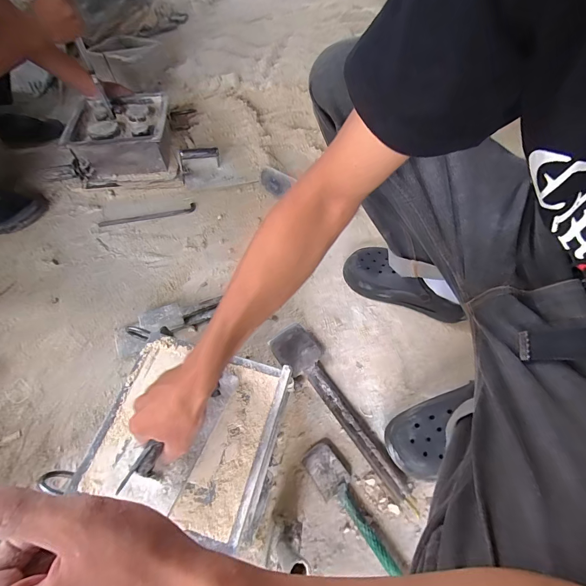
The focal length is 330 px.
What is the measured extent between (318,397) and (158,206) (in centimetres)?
61.4

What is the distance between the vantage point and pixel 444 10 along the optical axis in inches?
7.17

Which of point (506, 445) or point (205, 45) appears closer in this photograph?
point (506, 445)

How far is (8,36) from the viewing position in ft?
2.13

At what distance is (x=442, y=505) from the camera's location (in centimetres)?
30.2

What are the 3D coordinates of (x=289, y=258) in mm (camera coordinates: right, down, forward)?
(-3, -35, 329)

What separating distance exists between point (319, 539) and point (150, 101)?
3.483ft

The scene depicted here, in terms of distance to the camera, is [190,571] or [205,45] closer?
[190,571]

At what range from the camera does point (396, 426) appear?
0.52 m

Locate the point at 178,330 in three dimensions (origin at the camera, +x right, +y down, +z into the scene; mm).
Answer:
(-224, 73, 649)

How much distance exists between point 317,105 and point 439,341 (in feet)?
1.59

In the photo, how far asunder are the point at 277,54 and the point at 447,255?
48.01 inches

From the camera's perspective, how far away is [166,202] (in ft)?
2.77

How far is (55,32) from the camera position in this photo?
2.245ft

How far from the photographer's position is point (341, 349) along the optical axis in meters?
0.64

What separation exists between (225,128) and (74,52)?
1.256 ft

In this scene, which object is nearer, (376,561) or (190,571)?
(190,571)

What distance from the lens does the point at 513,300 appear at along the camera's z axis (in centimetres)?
36.2

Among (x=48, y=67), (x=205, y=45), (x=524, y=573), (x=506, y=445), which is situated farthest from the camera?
(x=205, y=45)

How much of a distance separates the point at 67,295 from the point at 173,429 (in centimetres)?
51.2

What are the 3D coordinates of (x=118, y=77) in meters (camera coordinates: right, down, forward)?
(-0.569, -0.704, 1.072)

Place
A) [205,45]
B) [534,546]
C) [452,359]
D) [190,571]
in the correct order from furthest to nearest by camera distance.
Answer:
[205,45]
[452,359]
[534,546]
[190,571]

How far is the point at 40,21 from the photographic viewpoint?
25.73 inches
